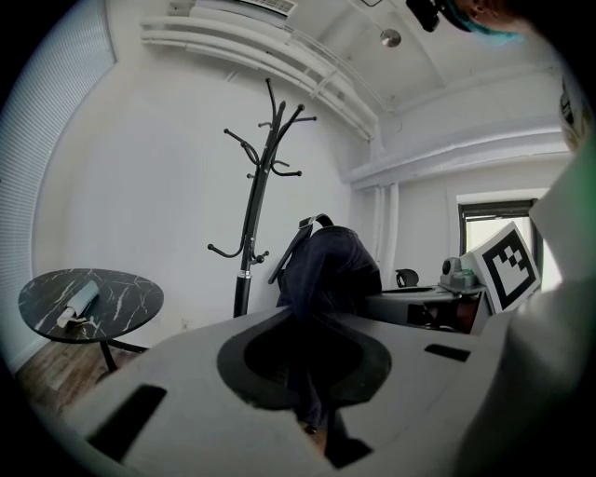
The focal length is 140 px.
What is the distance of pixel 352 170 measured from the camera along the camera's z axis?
1544 millimetres

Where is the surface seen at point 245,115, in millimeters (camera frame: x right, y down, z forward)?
(-490, -1121, 1012)

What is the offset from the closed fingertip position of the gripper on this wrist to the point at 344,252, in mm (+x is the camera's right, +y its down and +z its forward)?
(30, -40, 5)

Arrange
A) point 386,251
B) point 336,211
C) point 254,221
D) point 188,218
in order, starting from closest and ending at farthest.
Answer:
point 254,221, point 188,218, point 386,251, point 336,211

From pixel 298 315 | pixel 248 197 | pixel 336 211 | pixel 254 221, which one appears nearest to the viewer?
pixel 298 315

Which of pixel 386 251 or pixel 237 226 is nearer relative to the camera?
pixel 237 226

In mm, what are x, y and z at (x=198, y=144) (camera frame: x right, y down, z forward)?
(-770, -715, 835)

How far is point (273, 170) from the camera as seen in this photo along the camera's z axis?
489 millimetres

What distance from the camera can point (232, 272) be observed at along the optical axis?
0.99 meters

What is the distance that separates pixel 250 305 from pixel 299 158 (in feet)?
4.66

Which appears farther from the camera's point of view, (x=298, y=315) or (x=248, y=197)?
(x=248, y=197)

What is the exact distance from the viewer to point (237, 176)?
39.46 inches

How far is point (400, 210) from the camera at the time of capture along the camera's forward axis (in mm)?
1391

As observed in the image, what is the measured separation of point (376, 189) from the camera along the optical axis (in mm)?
1517

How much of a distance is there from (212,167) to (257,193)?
2.537ft

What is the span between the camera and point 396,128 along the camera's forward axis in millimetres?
1309

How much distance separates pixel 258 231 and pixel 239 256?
0.801 feet

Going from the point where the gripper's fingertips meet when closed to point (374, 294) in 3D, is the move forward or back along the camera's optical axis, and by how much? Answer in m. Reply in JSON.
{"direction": "forward", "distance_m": 0.027}

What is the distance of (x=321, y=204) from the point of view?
1.43m

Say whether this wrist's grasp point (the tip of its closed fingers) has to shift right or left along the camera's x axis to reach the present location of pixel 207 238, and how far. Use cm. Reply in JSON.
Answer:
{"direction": "left", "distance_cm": 66.0}

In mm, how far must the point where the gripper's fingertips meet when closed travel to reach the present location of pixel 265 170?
472

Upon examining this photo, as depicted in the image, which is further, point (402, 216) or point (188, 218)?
point (402, 216)

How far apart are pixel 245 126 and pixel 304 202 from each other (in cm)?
89.5

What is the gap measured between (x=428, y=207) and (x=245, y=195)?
183.2cm

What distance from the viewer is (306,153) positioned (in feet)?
4.40

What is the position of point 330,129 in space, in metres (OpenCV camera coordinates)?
(0.405, -1.383, 1.529)

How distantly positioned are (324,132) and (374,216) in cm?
118.4
